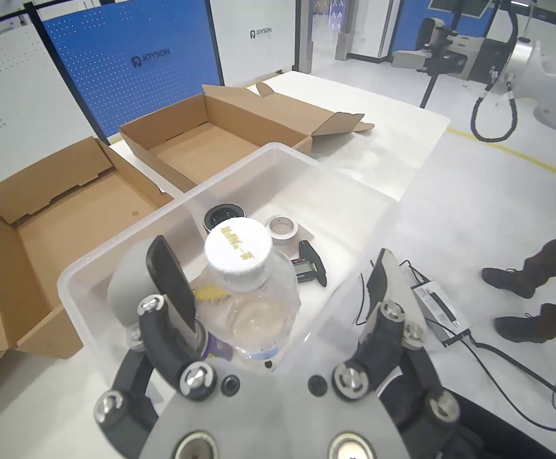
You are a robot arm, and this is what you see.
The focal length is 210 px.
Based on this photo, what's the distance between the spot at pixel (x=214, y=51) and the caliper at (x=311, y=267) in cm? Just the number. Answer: 294
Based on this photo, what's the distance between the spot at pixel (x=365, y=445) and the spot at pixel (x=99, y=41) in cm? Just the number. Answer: 261
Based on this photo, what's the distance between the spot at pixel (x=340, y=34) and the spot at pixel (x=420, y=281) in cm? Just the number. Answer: 446
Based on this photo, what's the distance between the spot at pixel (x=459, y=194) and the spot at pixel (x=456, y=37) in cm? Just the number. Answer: 160
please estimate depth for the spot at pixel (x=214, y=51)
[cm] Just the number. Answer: 219
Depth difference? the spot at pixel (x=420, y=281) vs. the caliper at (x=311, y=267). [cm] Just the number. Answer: 75
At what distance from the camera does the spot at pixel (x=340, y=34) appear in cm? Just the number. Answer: 339
